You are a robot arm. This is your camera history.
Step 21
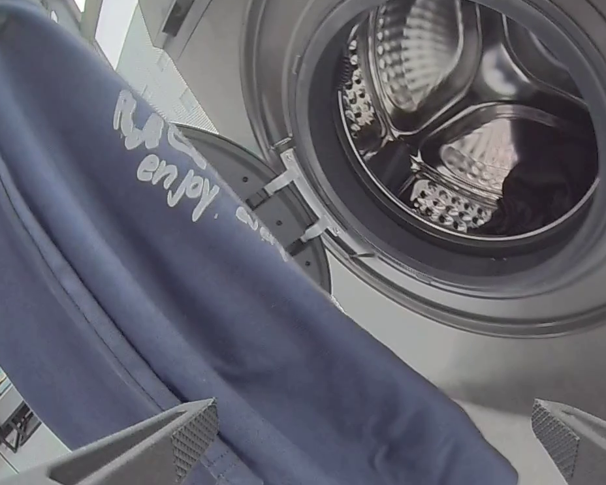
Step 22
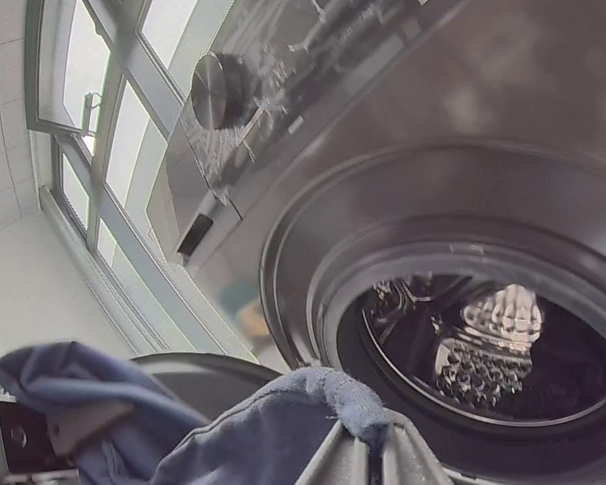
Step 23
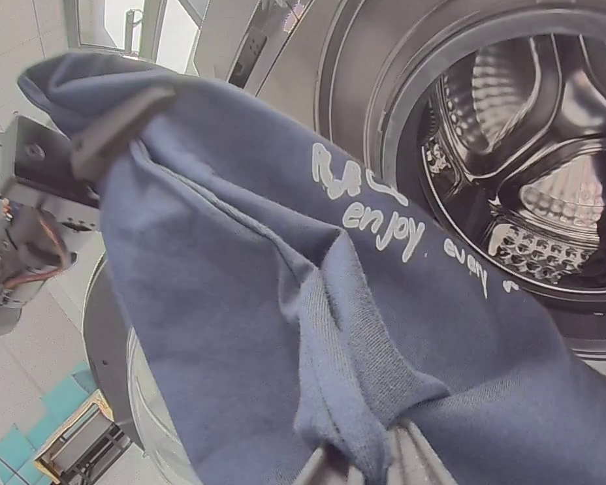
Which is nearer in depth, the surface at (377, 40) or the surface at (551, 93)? the surface at (377, 40)
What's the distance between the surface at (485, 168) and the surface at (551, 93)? 18.6 centimeters
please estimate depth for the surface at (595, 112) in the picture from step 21 15.7 centimeters
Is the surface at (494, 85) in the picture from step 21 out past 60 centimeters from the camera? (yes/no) no
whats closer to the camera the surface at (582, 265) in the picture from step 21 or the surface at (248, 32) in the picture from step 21 the surface at (582, 265) in the picture from step 21
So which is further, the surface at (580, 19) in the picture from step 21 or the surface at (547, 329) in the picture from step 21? the surface at (547, 329) in the picture from step 21
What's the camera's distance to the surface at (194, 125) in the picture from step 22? 30.0 centimeters
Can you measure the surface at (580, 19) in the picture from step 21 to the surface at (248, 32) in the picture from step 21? 29.7 centimeters
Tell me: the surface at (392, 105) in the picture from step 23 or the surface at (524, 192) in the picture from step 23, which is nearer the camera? the surface at (392, 105) in the picture from step 23
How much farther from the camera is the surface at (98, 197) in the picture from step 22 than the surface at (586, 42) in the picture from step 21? 251.0 centimeters
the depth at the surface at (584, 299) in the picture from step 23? 28.8 centimeters
